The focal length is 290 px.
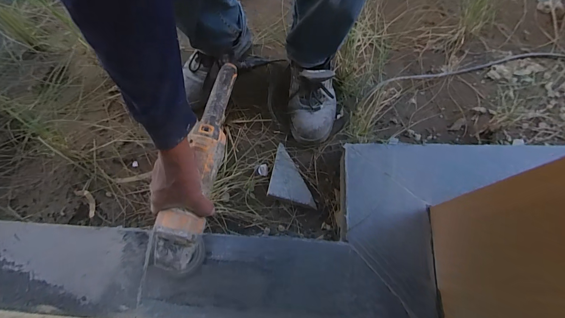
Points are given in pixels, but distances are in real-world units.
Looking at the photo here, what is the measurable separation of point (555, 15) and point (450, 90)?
0.37 metres

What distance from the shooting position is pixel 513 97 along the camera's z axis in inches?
26.67

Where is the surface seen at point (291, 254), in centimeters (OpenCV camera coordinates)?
(1.6, 16.6, 50.3)

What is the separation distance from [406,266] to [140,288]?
0.46m

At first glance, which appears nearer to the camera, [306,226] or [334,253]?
[334,253]

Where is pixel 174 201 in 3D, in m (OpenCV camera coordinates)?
(-0.159, 0.063, 0.426)

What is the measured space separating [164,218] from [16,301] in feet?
1.05

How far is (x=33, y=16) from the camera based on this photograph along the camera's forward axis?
77.4 centimetres

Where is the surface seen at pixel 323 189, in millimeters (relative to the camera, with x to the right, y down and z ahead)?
(91, 68, 648)

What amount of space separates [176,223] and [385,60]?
641 millimetres

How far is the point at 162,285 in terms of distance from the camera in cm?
50.0

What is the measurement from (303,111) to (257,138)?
128mm

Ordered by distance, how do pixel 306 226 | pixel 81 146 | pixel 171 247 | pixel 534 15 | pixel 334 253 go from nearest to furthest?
pixel 171 247
pixel 334 253
pixel 306 226
pixel 81 146
pixel 534 15

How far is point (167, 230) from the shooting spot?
0.43m

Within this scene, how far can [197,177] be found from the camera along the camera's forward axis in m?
0.44

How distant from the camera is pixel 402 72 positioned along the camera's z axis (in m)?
0.75

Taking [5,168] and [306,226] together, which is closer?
[306,226]

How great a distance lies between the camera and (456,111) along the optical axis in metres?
0.70

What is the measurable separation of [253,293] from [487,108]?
67.3 centimetres

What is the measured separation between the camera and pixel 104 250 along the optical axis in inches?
20.57

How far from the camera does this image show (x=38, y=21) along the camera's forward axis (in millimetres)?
783

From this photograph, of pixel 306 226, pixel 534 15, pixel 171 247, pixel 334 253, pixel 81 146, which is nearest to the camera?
pixel 171 247

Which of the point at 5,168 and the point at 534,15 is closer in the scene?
the point at 5,168
